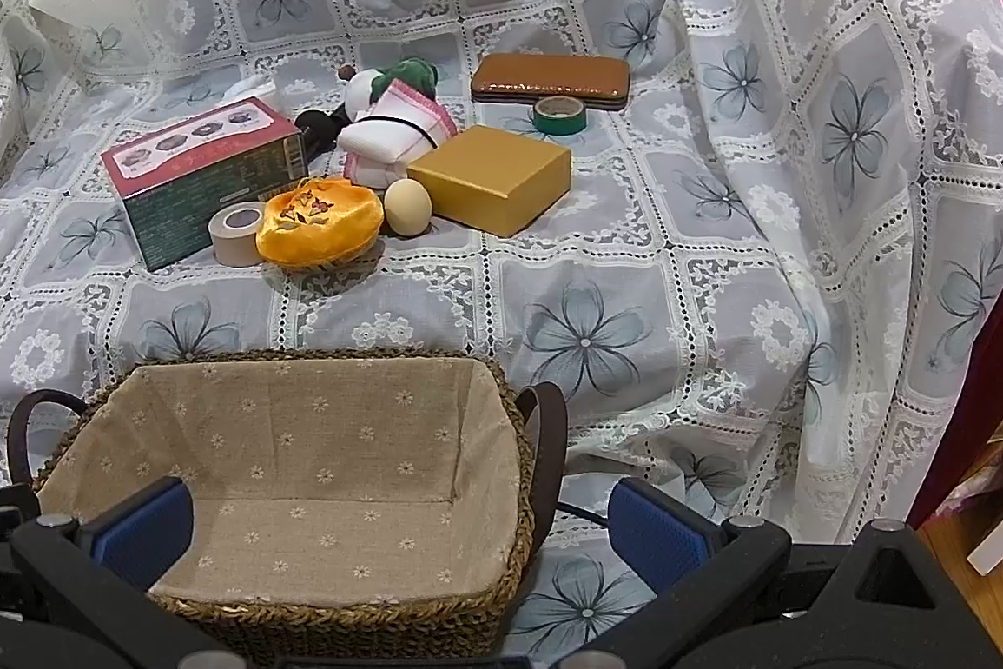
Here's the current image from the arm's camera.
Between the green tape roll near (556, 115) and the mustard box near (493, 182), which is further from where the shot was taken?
The green tape roll is the farther one.
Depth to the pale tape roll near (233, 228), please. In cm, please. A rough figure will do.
About 42 cm from the camera.
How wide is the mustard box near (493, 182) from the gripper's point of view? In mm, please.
Around 103 mm, I'd say.
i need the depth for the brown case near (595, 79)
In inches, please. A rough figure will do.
The camera is 22 in from the brown case near (595, 79).
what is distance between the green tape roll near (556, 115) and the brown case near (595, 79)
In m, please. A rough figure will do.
0.08 m
